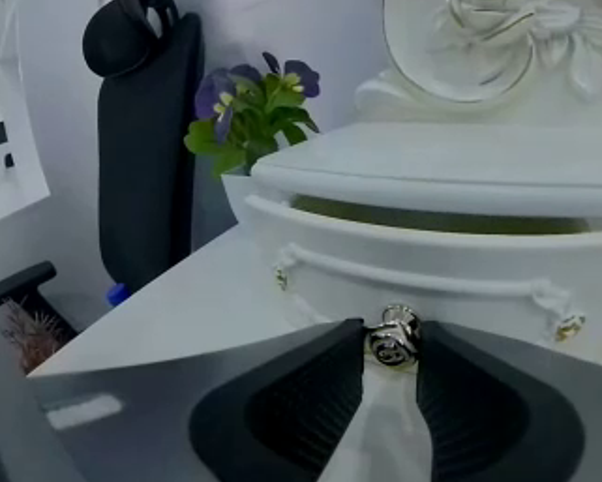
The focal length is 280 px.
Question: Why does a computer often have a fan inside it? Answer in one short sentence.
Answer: The fan moves air over hot parts so they don't overheat.

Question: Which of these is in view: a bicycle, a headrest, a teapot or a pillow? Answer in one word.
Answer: Headrest

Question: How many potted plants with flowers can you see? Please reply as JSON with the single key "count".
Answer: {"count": 1}

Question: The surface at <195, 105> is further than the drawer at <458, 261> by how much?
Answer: approx. 131 mm

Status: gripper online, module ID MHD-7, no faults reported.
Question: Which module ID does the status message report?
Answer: Module ID MHD-7

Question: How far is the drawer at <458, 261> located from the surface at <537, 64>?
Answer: approx. 166 mm

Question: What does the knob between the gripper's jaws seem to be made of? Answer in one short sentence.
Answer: It seems to be made of shiny, silver-coloured metal.

